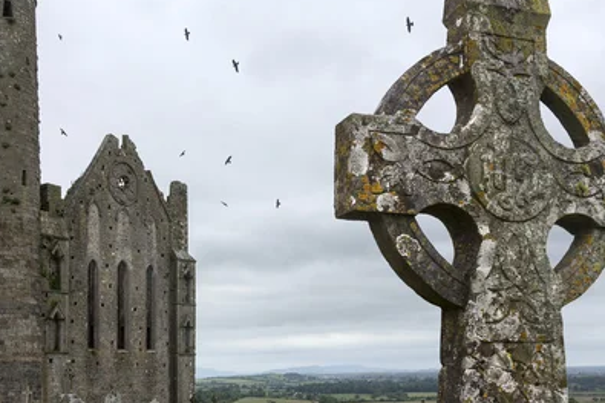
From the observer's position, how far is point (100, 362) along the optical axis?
1477 inches

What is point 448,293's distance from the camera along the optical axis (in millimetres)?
5292

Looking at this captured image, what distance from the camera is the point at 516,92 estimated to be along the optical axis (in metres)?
5.72

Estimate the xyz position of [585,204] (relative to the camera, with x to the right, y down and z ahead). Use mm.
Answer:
(1946, 21, 5847)

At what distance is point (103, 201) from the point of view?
3935cm

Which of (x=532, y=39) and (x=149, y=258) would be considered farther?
(x=149, y=258)

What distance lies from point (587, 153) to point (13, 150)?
2906 cm

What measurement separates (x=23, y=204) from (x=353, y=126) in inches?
1146

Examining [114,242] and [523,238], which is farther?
[114,242]

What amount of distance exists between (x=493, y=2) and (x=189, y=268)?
37.8 meters

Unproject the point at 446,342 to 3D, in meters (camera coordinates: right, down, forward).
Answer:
(0.93, 0.91, 5.49)

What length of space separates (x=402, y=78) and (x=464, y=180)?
2.50 feet

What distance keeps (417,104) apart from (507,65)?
0.78m

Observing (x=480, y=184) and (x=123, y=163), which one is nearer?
(x=480, y=184)

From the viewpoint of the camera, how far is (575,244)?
6.02 meters

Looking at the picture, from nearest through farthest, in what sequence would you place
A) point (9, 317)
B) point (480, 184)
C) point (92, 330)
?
point (480, 184)
point (9, 317)
point (92, 330)

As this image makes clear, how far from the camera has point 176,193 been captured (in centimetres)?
4407

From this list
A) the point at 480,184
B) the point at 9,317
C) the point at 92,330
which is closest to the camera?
the point at 480,184

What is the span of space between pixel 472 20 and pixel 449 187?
119 centimetres

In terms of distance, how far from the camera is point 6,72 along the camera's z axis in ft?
105

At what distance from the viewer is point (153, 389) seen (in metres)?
40.2

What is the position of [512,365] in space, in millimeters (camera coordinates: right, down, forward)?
(1314, 1027, 5324)

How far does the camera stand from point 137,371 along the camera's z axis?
1552 inches
